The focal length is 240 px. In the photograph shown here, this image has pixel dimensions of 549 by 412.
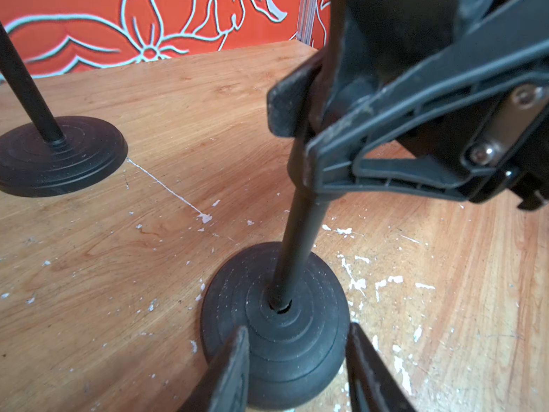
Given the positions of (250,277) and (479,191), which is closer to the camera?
(479,191)

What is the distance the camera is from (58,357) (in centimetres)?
16.6

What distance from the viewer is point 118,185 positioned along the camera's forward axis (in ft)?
0.86

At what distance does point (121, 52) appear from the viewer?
1.507 ft

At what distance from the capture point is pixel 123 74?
1.379 ft

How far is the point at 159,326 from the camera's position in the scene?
18.1 cm

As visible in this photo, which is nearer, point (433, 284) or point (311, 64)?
point (311, 64)

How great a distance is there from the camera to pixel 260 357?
0.524 ft

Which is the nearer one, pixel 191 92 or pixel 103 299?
pixel 103 299

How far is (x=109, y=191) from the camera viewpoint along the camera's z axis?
25.7 cm

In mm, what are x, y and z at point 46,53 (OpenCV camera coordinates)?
(-353, -223, 399)

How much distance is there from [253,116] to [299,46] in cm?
40.7

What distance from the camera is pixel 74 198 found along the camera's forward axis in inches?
9.72

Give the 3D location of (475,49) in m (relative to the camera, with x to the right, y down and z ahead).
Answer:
(0.051, -0.037, 0.055)

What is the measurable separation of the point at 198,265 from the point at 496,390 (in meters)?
0.25

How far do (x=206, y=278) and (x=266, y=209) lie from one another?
89 mm

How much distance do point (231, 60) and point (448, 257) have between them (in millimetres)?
529

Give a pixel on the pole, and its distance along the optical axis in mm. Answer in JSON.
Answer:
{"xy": [301, 234], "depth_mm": 106}
